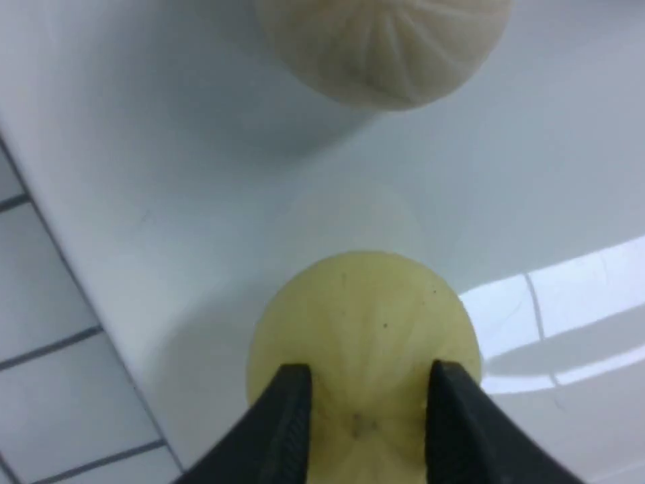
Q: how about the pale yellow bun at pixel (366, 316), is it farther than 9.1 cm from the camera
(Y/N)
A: Y
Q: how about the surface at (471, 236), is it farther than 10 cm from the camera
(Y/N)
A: Y
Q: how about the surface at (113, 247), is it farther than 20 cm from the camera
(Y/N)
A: N
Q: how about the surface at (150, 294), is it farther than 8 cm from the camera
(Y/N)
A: Y
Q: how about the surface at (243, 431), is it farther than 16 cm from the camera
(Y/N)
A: N
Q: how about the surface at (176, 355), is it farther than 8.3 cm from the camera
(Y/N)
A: Y
